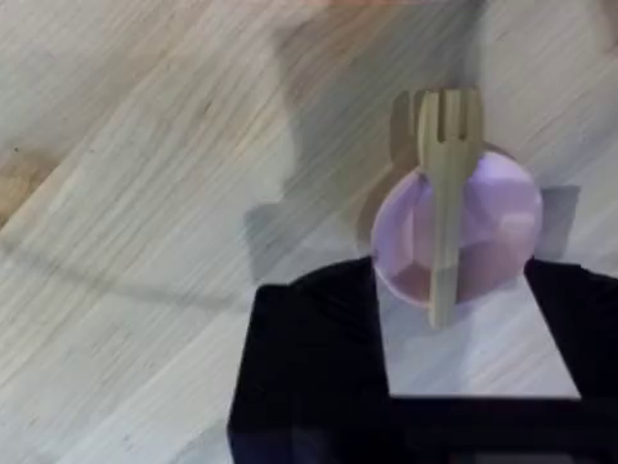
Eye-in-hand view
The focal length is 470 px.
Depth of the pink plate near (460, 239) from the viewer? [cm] 21.6
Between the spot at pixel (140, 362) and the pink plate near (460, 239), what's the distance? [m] 0.166
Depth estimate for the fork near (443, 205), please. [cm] 19.3
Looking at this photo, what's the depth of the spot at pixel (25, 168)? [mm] 188
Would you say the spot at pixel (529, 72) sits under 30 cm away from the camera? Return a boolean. true
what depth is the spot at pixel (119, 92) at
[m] 0.178
